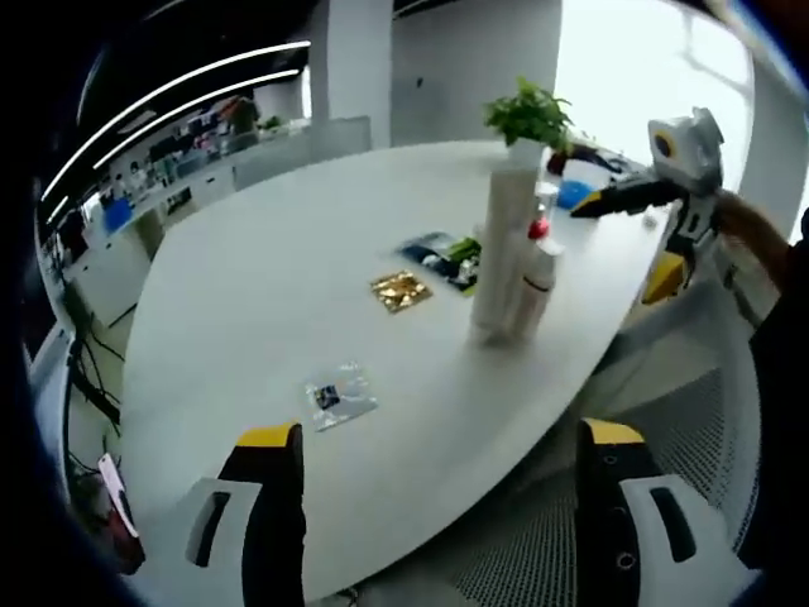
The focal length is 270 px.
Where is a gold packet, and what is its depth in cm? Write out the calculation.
Position in the image: (400, 290)
Edges: (379, 299), (419, 282)
Size in the image = √((419 − 379)² + (299 − 282)²) = 43 px
Real size ≈ 5.9 cm
Depth = focal length × real size / size in the image = 270 × 5.9 / 43 = 37.0 cm
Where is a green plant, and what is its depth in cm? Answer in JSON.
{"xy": [532, 114], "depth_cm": 73.8}
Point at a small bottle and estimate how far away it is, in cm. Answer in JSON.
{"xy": [537, 281], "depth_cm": 23.5}
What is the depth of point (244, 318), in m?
0.309
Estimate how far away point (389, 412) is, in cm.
23.3
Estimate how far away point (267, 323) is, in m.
0.305
